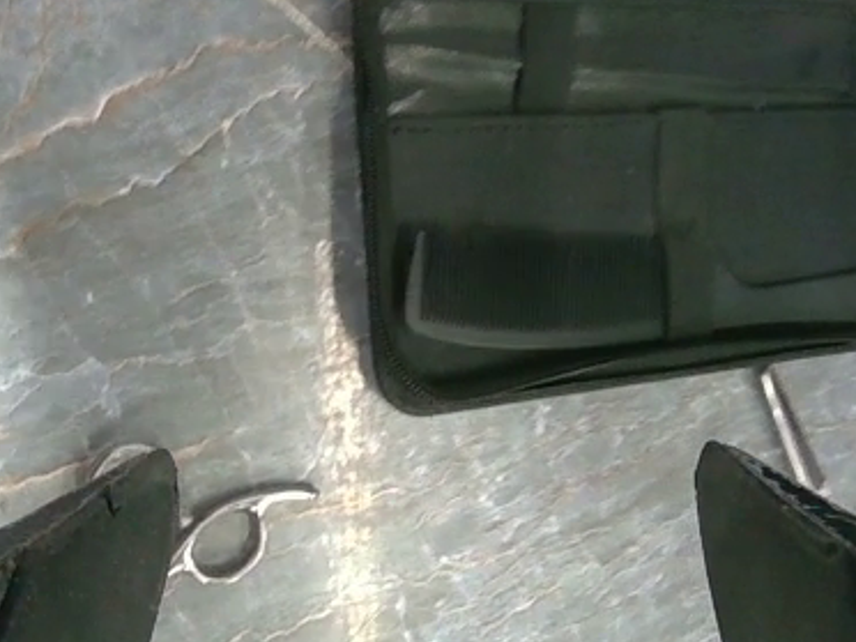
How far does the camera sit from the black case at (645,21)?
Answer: Around 27.9 centimetres.
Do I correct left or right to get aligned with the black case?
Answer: Right.
